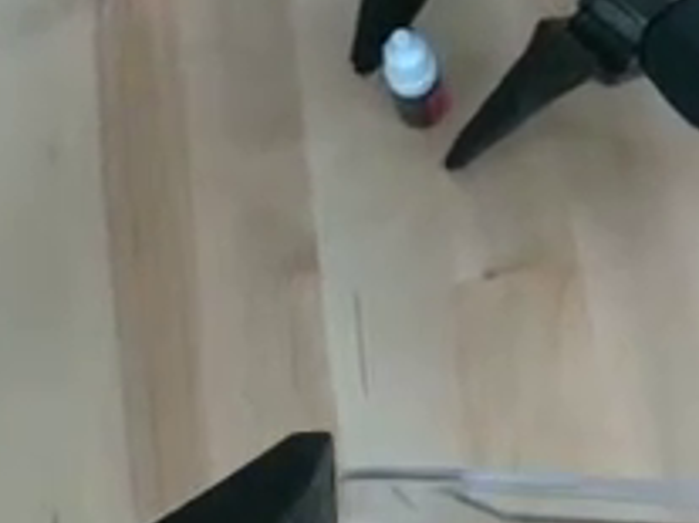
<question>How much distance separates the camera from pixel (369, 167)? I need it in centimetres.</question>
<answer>Approximately 40.3 cm.</answer>
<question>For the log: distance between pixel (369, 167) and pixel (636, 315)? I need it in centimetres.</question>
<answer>Somewhere around 11.1 cm.</answer>
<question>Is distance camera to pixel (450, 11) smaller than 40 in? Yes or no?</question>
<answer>Yes</answer>
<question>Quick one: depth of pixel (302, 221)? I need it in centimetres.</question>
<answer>About 40.1 cm.</answer>
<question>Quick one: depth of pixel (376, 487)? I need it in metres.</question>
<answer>Maybe 0.359 m.</answer>
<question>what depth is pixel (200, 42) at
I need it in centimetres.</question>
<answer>Around 43.7 cm.</answer>
